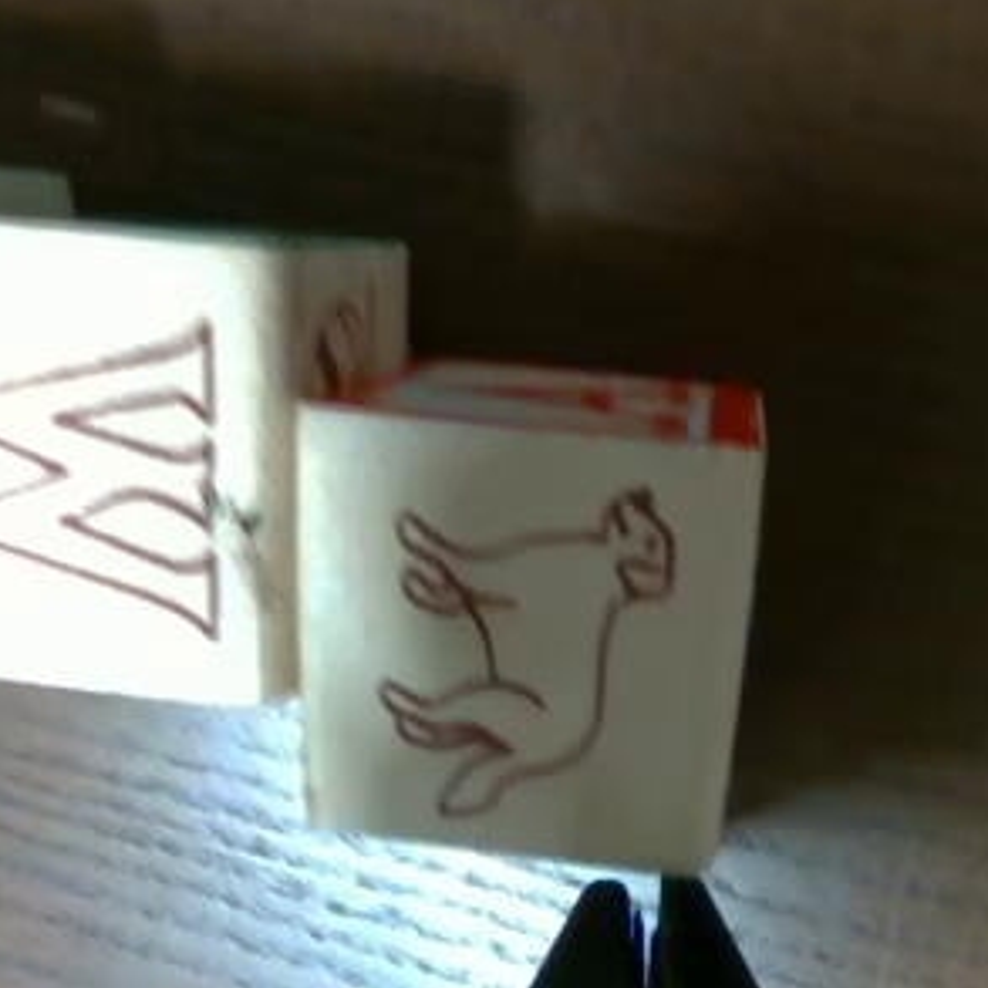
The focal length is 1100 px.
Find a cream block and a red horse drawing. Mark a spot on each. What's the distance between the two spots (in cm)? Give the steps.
Cream block: at (524, 500), depth ≈ 6.9 cm
Red horse drawing: at (517, 719), depth ≈ 7.3 cm
Gap in the image plane ≈ 1.4 cm
Depth gap = 7.3 - 6.9 = 0.4 cm
Total distance = sqrt(gap in the image plane^2 + depth gap^2) = sqrt(1.4^2 + 0.4^2) = 1.5 cm
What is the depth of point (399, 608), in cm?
7.2
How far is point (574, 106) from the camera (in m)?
0.089
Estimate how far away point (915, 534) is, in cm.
9.7
